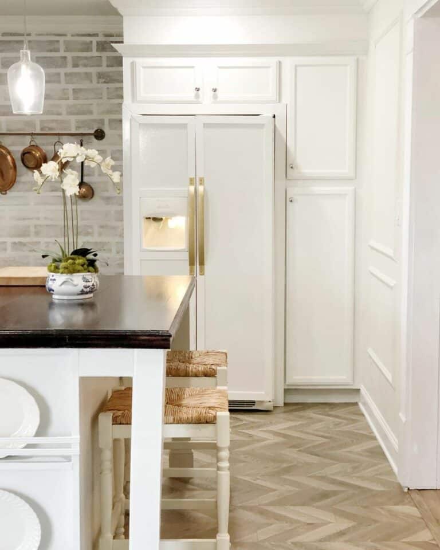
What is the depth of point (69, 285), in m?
2.69
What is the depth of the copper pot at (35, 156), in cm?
522.3
